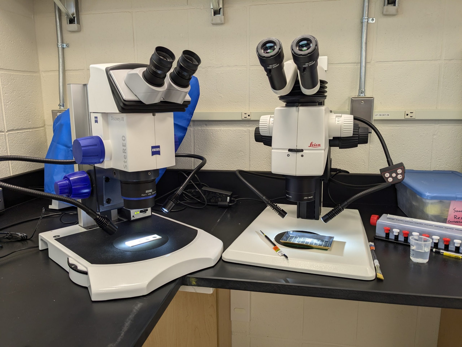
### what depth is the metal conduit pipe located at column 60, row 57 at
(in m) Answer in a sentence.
The metal conduit pipe located at column 60, row 57 is at a depth of 1.47 metres.

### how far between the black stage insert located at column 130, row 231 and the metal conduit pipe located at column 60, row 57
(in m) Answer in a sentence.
The real-world distance between the black stage insert located at column 130, row 231 and the metal conduit pipe located at column 60, row 57 is approximately 0.75 metres.

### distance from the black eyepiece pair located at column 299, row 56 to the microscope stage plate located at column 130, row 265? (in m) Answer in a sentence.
The vector from the black eyepiece pair located at column 299, row 56 to the microscope stage plate located at column 130, row 265 has a length of 0.50 metres.

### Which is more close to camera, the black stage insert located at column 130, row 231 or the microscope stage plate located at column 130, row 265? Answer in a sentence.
Of the two, the black stage insert located at column 130, row 231 and the microscope stage plate located at column 130, row 265, the one nearest the camera is the microscope stage plate.

